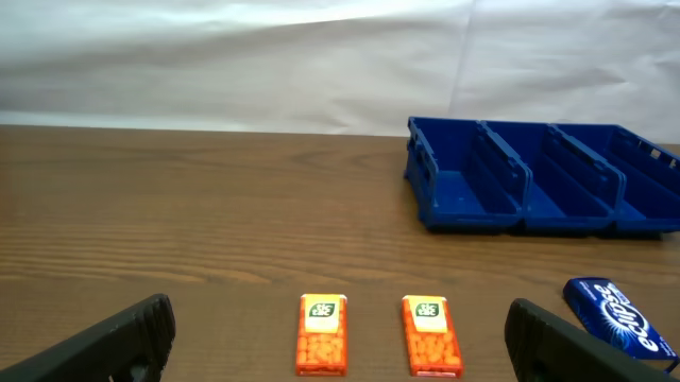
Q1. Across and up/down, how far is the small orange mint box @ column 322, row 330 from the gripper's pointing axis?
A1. left 0.016 m; down 0.139 m

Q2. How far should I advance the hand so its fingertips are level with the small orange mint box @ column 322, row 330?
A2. 0.118 m

